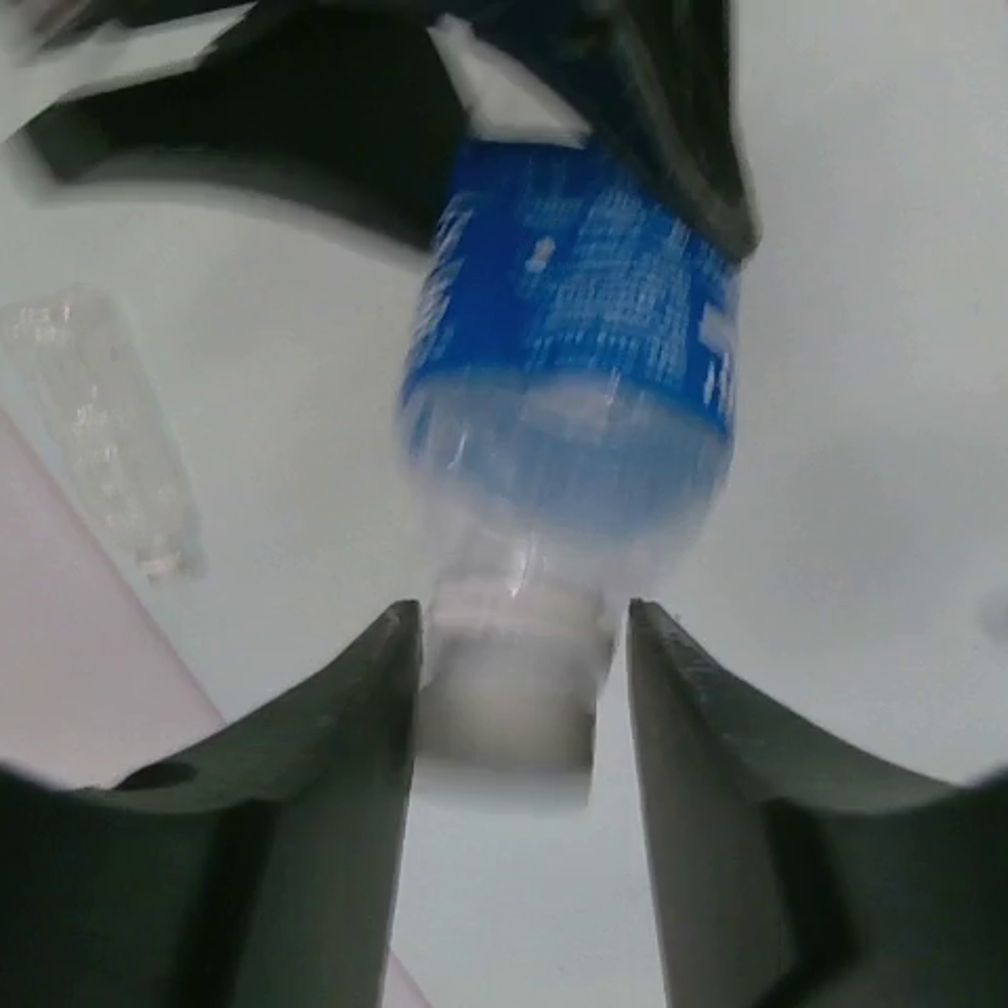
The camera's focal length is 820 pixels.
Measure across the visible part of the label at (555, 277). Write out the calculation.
Real size ≈ 6.2 cm
Edge pixels: (435, 263), (736, 299)
Apparent size = √((736 - 435)² + (299 - 263)²) = 303 px
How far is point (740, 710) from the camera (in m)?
0.10
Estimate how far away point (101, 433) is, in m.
0.54
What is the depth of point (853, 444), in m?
0.35
